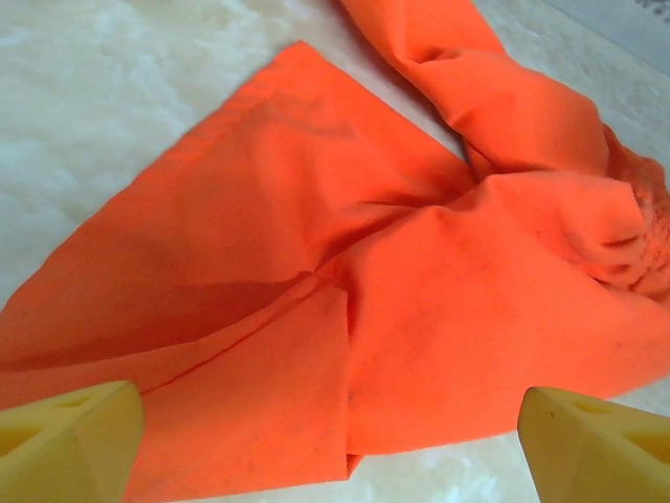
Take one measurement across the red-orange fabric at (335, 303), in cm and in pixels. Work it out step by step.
Physical span ≈ 24.4 cm
Endpoints: (267, 67), (379, 452)
Apparent span = √((379 − 267)² + (452 − 67)²) = 401 px
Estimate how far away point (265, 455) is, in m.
0.18
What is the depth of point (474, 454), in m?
0.25
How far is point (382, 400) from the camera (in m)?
0.21
